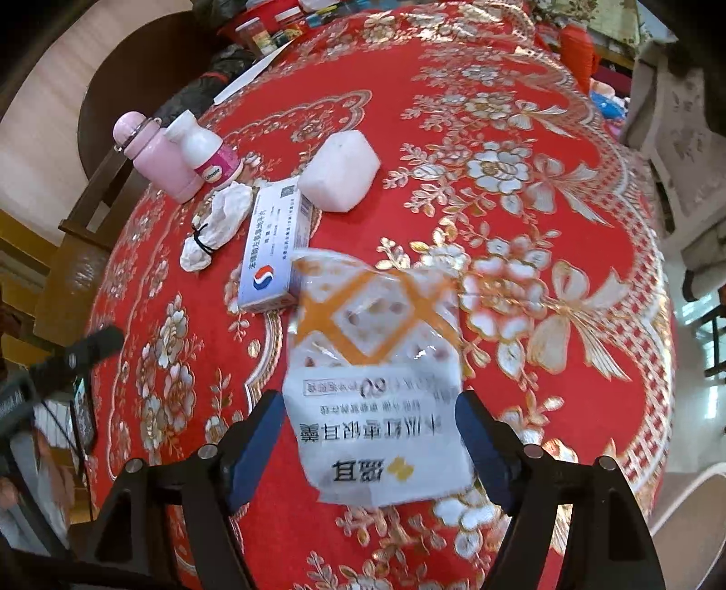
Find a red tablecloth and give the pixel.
498,136

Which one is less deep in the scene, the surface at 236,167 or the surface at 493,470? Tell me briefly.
Should be the surface at 493,470.

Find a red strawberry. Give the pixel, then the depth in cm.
I don't see the red strawberry anywhere in the frame.

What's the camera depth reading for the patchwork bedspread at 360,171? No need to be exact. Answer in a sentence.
I'd need a view that shows the patchwork bedspread, and this one doesn't.

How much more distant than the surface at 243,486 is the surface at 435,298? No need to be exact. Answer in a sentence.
That's about 7 cm.

